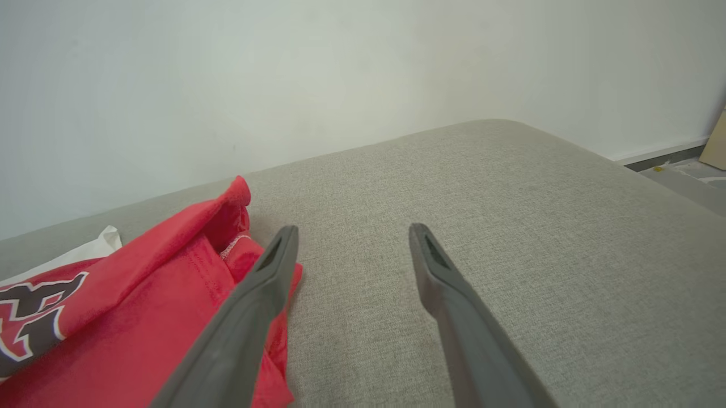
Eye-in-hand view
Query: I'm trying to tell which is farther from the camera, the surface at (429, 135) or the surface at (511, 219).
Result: The surface at (429, 135).
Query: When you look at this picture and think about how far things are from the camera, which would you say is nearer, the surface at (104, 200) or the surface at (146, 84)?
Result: The surface at (146, 84).
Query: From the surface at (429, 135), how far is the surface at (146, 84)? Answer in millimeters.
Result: About 524 mm.
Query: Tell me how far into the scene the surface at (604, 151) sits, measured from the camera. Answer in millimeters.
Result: About 702 mm.
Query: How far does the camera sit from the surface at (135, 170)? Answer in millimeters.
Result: About 573 mm.
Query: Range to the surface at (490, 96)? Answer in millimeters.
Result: About 598 mm.
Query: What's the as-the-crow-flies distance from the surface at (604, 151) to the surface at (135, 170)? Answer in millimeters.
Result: About 1119 mm.
